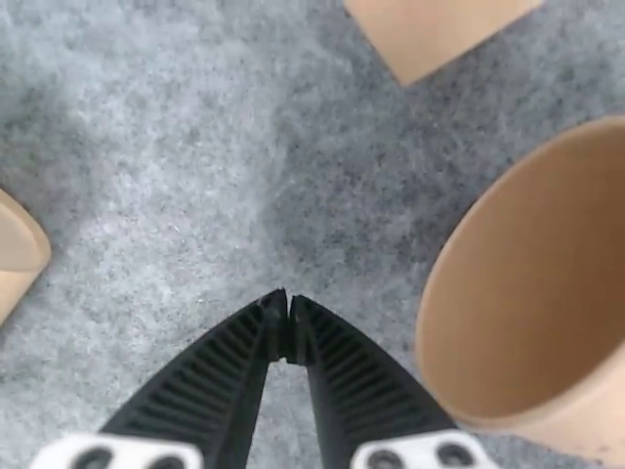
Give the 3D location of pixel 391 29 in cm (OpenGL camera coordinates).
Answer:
(1.5, 4.3, -9.4)

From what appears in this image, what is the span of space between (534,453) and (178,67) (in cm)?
16.8

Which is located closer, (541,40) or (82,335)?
(541,40)

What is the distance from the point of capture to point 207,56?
0.436 feet

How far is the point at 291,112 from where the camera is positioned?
0.439 ft

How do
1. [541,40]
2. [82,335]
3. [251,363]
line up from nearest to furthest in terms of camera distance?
[251,363] → [541,40] → [82,335]

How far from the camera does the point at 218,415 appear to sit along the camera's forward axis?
0.09 metres

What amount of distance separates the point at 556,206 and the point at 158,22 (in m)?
0.12

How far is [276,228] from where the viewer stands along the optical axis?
139 millimetres

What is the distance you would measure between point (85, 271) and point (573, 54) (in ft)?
0.54

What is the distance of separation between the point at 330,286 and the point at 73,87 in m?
0.10

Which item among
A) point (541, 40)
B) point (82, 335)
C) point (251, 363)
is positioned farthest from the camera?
point (82, 335)

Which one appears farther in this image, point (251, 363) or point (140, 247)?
point (140, 247)

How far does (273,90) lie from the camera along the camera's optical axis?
13.3cm

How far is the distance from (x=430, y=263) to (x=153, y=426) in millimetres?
90

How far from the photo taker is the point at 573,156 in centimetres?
10.6

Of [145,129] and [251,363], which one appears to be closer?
[251,363]

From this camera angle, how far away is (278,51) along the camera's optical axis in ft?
0.43

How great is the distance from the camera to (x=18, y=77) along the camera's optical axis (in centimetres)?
13.7

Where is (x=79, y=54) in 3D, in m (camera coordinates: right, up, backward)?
(-0.074, 0.055, -0.135)

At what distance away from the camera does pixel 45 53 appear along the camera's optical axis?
13.6 centimetres

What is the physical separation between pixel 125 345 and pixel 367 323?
0.08m

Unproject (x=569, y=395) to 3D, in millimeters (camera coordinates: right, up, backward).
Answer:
(38, -25, -69)
